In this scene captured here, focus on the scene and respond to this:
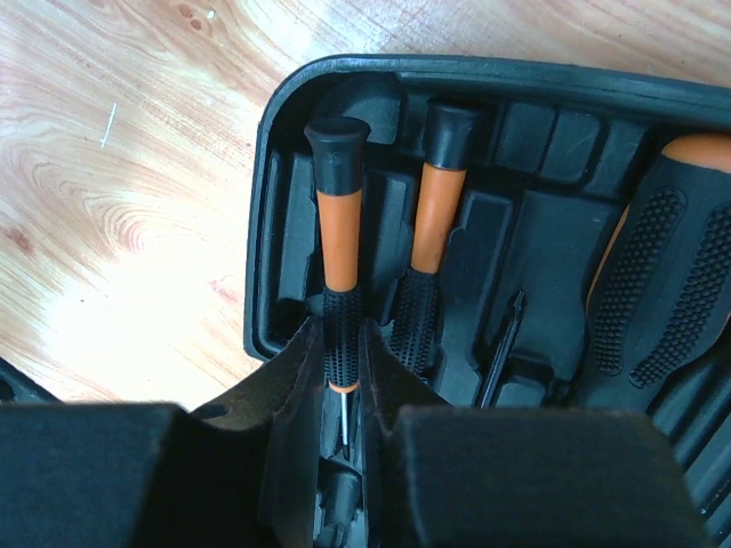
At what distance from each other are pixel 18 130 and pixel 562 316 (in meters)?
0.240

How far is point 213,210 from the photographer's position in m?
0.182

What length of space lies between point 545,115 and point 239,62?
0.101 metres

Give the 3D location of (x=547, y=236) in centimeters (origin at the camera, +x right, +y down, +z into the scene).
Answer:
(5.3, -1.0, 12.6)

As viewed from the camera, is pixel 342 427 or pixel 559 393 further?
pixel 342 427

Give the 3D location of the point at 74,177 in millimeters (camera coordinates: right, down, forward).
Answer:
(-132, -43, 201)

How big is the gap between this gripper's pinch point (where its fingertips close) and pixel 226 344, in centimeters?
9.1

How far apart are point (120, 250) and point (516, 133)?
0.184 metres

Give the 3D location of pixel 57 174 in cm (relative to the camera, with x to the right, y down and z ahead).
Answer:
(-14.1, -4.5, 20.4)

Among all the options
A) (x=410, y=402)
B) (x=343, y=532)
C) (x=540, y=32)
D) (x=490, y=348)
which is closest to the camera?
(x=410, y=402)

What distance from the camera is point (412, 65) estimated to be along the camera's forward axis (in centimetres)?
10.2

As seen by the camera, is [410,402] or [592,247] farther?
[592,247]

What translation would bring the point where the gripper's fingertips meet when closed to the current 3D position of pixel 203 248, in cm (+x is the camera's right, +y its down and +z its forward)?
(-6.3, -2.9, 4.4)

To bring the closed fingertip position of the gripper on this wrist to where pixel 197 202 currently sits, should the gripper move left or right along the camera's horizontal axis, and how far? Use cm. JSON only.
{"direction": "left", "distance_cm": 6.2}

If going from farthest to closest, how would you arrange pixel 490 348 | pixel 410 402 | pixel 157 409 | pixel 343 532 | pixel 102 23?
pixel 343 532 → pixel 102 23 → pixel 490 348 → pixel 410 402 → pixel 157 409

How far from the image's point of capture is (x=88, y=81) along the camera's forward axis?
17.6 centimetres

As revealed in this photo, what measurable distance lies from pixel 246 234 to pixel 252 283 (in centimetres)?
4.0

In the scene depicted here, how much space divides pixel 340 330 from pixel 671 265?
8.9cm

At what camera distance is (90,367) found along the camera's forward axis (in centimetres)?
26.6

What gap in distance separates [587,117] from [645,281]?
0.149ft

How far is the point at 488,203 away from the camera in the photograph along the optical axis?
11.9cm

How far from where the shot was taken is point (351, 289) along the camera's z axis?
13.2 centimetres

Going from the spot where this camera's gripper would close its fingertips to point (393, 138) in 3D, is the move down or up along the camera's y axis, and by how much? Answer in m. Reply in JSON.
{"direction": "up", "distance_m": 0.060}

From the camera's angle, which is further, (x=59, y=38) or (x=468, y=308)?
(x=59, y=38)

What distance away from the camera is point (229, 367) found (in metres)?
0.222

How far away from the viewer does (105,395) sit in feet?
0.897

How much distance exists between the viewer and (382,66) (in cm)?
10.4
